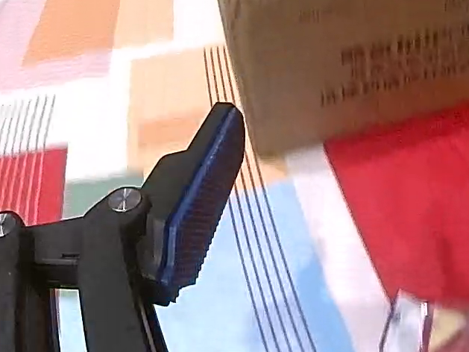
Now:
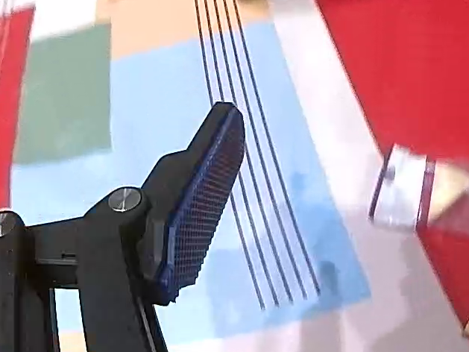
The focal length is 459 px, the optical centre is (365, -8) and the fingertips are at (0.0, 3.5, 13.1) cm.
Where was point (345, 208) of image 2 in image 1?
[358, 344]
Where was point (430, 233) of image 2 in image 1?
out of view
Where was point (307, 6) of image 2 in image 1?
[322, 166]
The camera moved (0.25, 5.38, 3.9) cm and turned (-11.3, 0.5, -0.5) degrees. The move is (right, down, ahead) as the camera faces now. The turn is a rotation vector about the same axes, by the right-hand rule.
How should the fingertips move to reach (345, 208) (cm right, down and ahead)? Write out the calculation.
Match in image 1: (358, 344)
Lens distortion: too large to triangulate
Estimated depth ≈ 20.4 cm
Right of the camera ≈ -1.0 cm
Down from the camera ≈ 10.4 cm
Offset = (right, down, depth) - fingertips = (-1.0, 10.4, 20.4) - (0.0, 3.5, 13.1) = (-1.0, 6.9, 7.3) cm
Would closing now pinch that exact spot? no
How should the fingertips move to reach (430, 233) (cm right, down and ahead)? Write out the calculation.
Match in image 1: out of view, so can't triangulate
Estimated depth ≈ 19.5 cm
Right of the camera ≈ 3.1 cm
Down from the camera ≈ 11.4 cm
Offset = (right, down, depth) - fingertips = (3.1, 11.4, 19.5) - (0.0, 3.5, 13.1) = (3.1, 7.9, 6.4) cm
Would closing now pinch that exact spot? no
